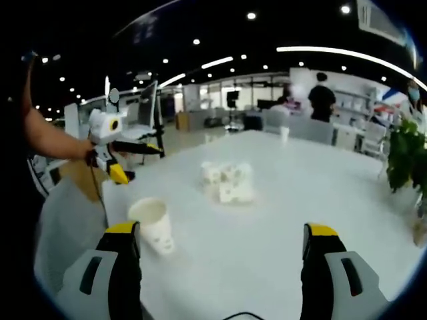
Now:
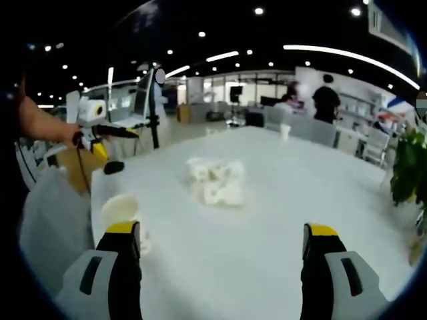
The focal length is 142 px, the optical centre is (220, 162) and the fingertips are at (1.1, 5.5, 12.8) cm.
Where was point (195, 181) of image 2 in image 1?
[208, 182]
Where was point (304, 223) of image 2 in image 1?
[305, 222]
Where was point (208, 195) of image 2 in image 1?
[223, 194]
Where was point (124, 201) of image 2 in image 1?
[151, 204]
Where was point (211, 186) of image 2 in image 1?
[225, 186]
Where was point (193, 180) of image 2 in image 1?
[207, 182]
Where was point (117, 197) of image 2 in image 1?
[142, 202]
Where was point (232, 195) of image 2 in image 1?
[244, 193]
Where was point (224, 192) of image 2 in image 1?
[237, 190]
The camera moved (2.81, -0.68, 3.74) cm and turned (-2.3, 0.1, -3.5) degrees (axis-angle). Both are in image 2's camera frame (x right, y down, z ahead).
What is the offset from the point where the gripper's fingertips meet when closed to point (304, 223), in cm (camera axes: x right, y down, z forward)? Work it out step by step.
Match in image 1: (305, 222)
Lens distortion: too large to triangulate
Depth by eye ≈ 25.5 cm
Right of the camera ≈ 18.7 cm
Down from the camera ≈ 13.6 cm
Offset = (right, down, depth) - fingertips = (18.7, 13.6, 25.5) - (1.1, 5.5, 12.8) = (17.6, 8.1, 12.7) cm
If I closed now, would that point be between the fingertips? no
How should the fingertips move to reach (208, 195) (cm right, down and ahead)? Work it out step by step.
Match in image 1: (223, 194)
Lens distortion: small
Corrected for the turn = (223, 194) rotated by (2.3, -0.1, 3.5) degrees = (221, 188)
Disparity in x = 221 - 208 = 13 px
Pixels from centre = 221 - 220 = 1 px
Depth = (focal length · move right - pixels from centre · move ahead) / disparity = (142 · 2.81 - 1 · 3.74) / 13 = (399.02 - 3.74) / 13 = 395.28 / 13 = 30.4 cm
Right of the camera ≈ -2.7 cm
Down from the camera ≈ 7.3 cm
Offset = (right, down, depth) - fingertips = (-2.7, 7.3, 30.4) - (1.1, 5.5, 12.8) = (-3.8, 1.8, 17.6) cm
If I closed now, would that point be between the fingertips? no
